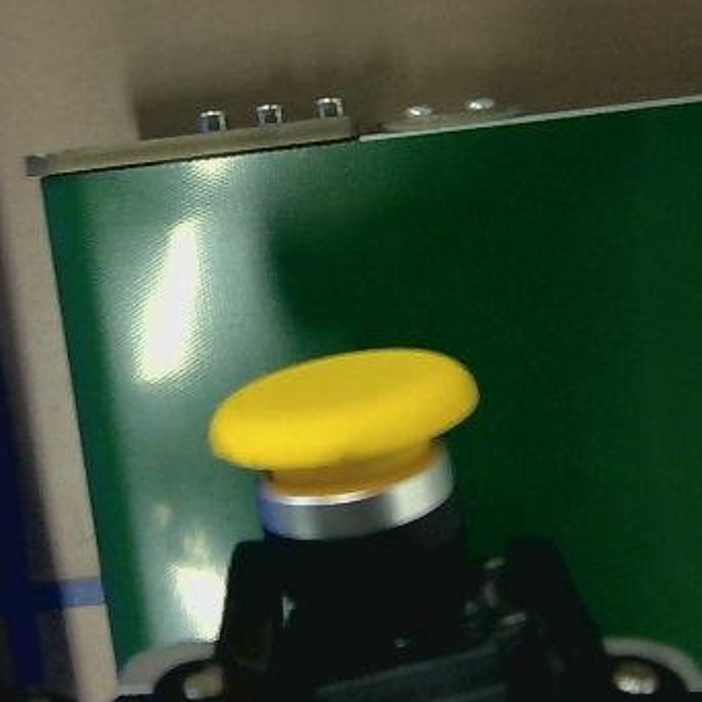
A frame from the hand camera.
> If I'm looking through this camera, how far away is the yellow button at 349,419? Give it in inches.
5.5in
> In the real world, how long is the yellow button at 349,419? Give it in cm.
4.2cm
